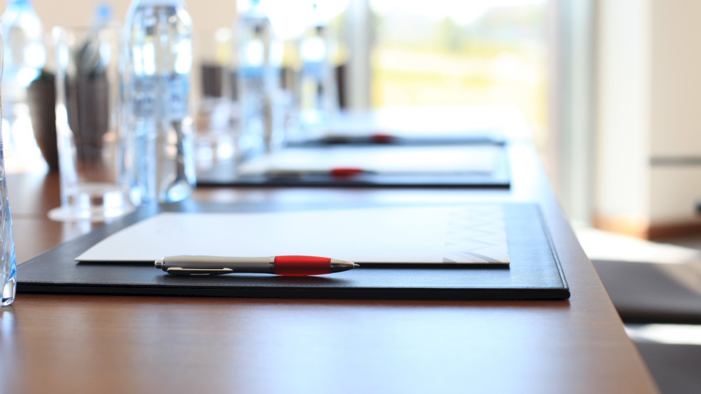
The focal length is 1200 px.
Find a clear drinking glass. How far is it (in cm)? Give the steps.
Position in the image: (90, 125)
Endpoints: (85, 28), (94, 220)
Size in the image = √((94 − 85)² + (220 − 28)²) = 192 px
Actual size ≈ 17.1 cm
Depth = focal length × actual size / size in the image = 1200 × 17.1 / 192 = 106.9 cm
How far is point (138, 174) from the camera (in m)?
1.117
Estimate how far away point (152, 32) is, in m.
1.139
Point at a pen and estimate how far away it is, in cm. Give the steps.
Position in the image: (252, 265)
Endpoints: (155, 264), (358, 265)
Size in the image = √((358 − 155)² + (265 − 264)²) = 203 px
Actual size ≈ 13.3 cm
Depth = focal length × actual size / size in the image = 1200 × 13.3 / 203 = 78.6 cm
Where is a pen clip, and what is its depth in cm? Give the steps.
Position in the image: (198, 271)
Endpoints: (166, 271), (232, 271)
Size in the image = 232 − 166 = 66 px
Actual size ≈ 4.4 cm
Depth = focal length × actual size / size in the image = 1200 × 4.4 / 66 = 80.0 cm
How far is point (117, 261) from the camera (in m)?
0.826
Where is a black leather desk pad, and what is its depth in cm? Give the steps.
Position in the image: (358, 281)
Endpoints: (17, 268), (560, 268)
Size in the image = 560 − 17 = 543 px
Actual size ≈ 35.1 cm
Depth = focal length × actual size / size in the image = 1200 × 35.1 / 543 = 77.6 cm
